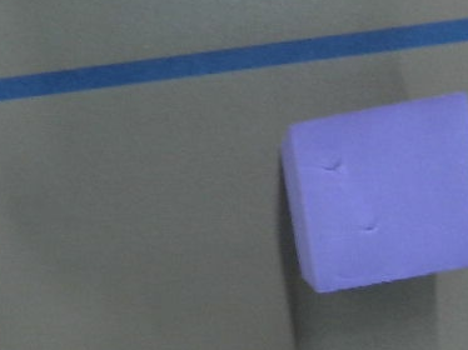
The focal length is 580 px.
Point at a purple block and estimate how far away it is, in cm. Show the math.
Location: (387, 200)
Edges: (371, 109), (400, 277)
Size in pixels = √((400 − 371)² + (277 − 109)²) = 170 px
True size ≈ 6.1 cm
Depth = focal length × true size / size in pixels = 580 × 6.1 / 170 = 20.8 cm
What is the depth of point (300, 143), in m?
0.207
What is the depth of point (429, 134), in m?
0.203
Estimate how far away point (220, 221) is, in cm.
26.8
